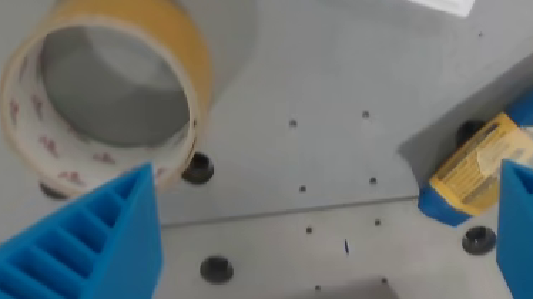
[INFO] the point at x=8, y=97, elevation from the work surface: 4.8 centimetres
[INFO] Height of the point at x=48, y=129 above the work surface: 2.1 centimetres
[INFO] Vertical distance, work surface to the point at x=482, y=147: 2.5 centimetres
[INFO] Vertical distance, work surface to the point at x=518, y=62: 0.0 centimetres
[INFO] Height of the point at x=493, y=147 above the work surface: 2.8 centimetres
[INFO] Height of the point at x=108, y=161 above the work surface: 1.9 centimetres
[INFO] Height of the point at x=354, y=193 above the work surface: 0.0 centimetres
